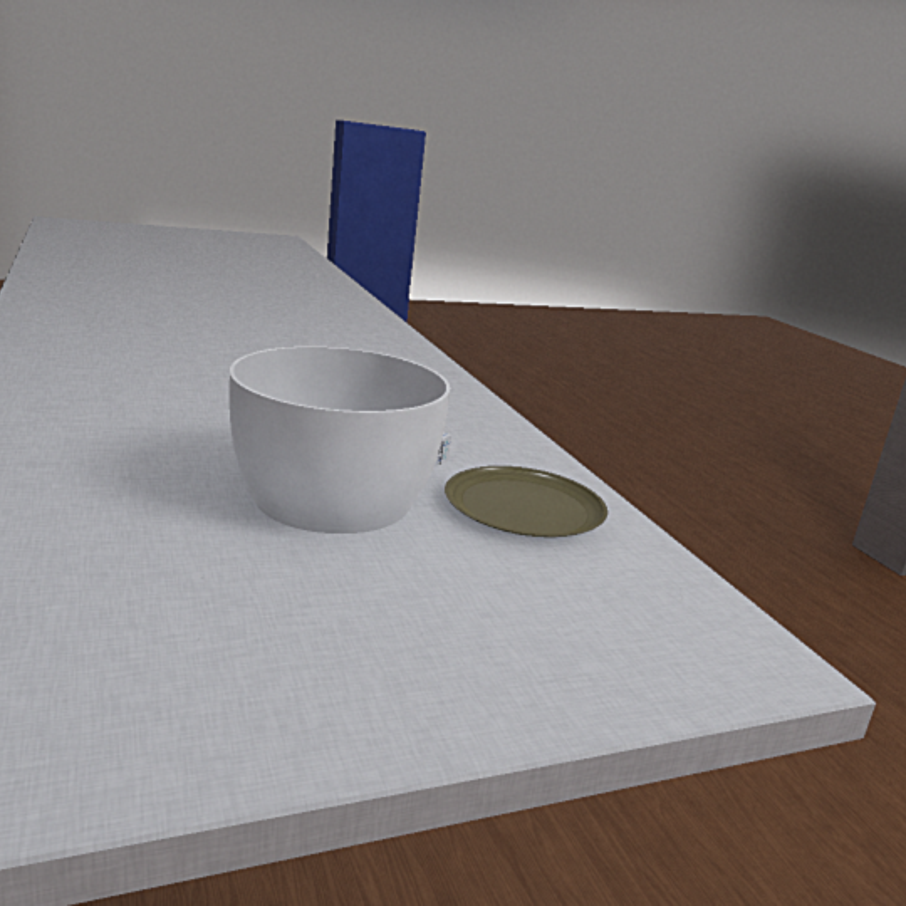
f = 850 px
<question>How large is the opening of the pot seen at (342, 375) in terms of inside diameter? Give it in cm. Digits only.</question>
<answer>16</answer>
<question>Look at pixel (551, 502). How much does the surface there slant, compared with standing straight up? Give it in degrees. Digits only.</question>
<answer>90</answer>
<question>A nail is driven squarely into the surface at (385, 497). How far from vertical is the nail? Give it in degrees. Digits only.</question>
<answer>74</answer>
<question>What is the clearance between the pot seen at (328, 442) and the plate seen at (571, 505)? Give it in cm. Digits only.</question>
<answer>2</answer>
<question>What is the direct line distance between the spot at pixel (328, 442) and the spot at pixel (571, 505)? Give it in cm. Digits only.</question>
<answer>24</answer>
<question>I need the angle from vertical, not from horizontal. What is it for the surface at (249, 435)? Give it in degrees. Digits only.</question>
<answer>5</answer>
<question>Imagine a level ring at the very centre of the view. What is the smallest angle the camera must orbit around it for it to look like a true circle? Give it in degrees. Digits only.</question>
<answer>69</answer>
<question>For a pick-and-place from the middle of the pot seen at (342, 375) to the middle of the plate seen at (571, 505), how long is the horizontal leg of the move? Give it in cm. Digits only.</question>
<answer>16</answer>
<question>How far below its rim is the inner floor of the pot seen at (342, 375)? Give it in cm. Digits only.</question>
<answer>10</answer>
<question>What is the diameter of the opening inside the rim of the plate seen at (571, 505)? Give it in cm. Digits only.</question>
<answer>13</answer>
